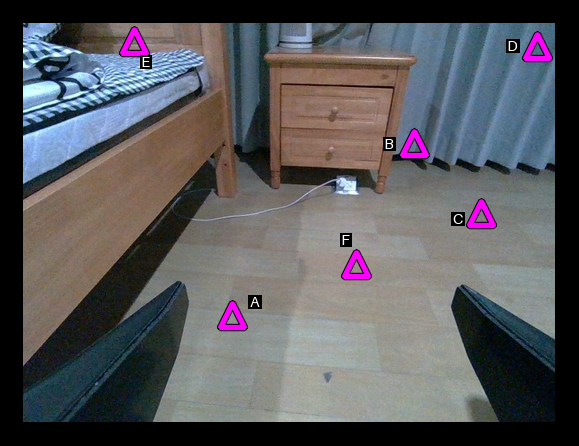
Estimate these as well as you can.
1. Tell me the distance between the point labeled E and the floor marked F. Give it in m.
I get 0.890 m.
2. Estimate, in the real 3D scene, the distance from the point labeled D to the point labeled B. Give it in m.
That's roughly 0.550 m.
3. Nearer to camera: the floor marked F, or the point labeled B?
The nearer one is the floor marked F.
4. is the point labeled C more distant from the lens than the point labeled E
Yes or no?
yes
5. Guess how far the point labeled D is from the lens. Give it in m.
It's 1.269 m away.
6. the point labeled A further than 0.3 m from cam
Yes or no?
yes
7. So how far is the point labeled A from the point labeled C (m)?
About 0.963 m, straight-line.
